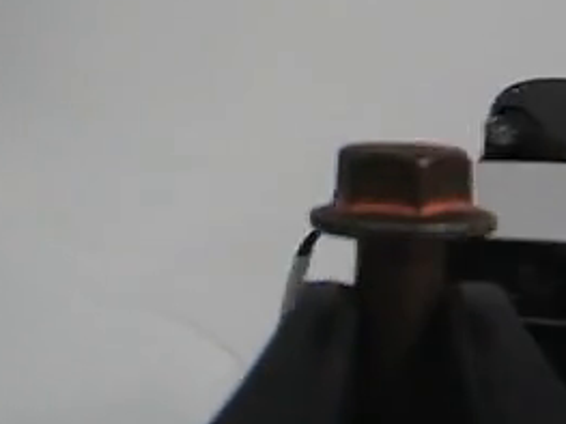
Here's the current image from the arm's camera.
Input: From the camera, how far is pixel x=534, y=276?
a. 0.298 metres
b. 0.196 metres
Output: b. 0.196 metres
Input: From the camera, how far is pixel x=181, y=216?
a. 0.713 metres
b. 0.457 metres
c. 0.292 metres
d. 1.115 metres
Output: a. 0.713 metres
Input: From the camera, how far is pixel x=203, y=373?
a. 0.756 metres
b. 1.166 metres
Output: a. 0.756 metres
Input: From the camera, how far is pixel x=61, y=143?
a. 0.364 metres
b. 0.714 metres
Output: b. 0.714 metres
